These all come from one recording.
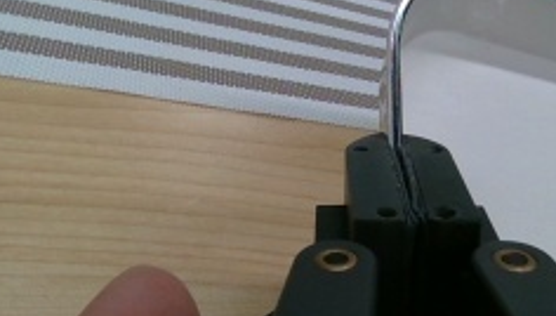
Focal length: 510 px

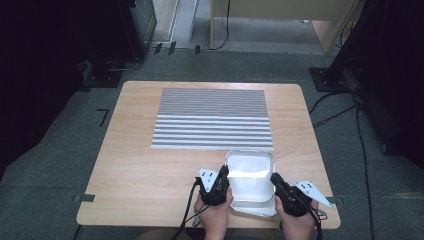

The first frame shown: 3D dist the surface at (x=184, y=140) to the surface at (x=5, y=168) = 58 millimeters.
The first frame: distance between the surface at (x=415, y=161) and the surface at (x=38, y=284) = 113 millimeters.
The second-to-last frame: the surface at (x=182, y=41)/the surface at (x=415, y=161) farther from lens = The surface at (x=182, y=41).
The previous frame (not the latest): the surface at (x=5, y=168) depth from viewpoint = 173 millimeters.
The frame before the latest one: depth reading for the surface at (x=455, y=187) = 83 millimeters.
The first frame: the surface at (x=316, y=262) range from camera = 70 millimeters.
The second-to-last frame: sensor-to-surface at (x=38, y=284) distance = 151 millimeters.
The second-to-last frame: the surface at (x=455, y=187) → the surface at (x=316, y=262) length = 29 millimeters.
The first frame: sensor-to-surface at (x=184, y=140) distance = 202 millimeters.
